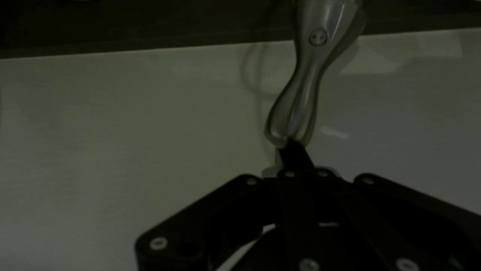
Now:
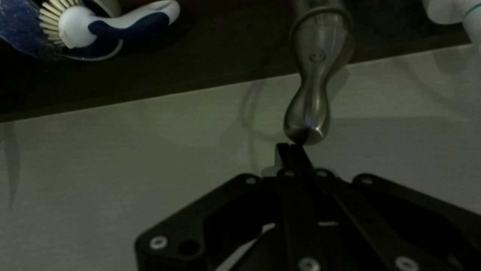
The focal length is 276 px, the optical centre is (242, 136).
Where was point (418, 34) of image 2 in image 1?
[447, 9]
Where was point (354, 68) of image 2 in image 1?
[366, 40]
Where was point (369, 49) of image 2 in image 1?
[387, 21]
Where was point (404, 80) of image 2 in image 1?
[419, 62]
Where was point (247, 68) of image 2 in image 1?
[247, 28]
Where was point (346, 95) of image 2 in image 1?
[351, 71]
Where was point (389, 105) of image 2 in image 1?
[396, 89]
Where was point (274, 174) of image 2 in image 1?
on the gripper
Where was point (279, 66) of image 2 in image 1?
[282, 30]
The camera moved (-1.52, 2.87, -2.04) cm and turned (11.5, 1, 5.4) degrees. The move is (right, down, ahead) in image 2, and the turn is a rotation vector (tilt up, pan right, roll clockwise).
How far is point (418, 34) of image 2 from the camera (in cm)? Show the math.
In image 1: (447, 9)
Lens distortion: small
Without the rotation = (447, 9) rotated by (-11.5, -1, -5.4) degrees = (416, 56)
Parallax in y = 56 − 34 = 22 px
Pixels from centre = 56 − 136 = -80 px
Depth = (focal length × move down − pixels from centre × move ahead) ÷ parallax = (276 × 2.87 − (-80) × (-2.04)) ÷ 22 = (792.12 − 163.2) ÷ 22 = 628.92 ÷ 22 = 28.6 cm
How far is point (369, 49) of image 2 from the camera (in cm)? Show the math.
In image 1: (387, 21)
Lens distortion: small
Without the rotation = (387, 21) rotated by (-11.5, -1, -5.4) degrees = (364, 71)
Parallax in y = 71 − 49 = 22 px
Pixels from centre = 71 − 136 = -65 px
Depth = (focal length × move down − pixels from centre × move ahead) ÷ parallax = (276 × 2.87 − (-65) × (-2.04)) ÷ 22 = (792.12 − 132.6) ÷ 22 = 659.52 ÷ 22 = 30.0 cm
